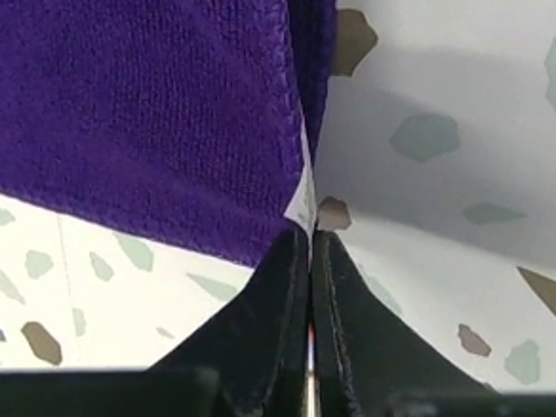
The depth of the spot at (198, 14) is 6 inches.
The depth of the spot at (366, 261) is 7 inches.
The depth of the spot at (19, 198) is 8 inches.
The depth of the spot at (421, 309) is 7 inches.
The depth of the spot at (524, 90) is 5 inches.
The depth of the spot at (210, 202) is 7 inches.
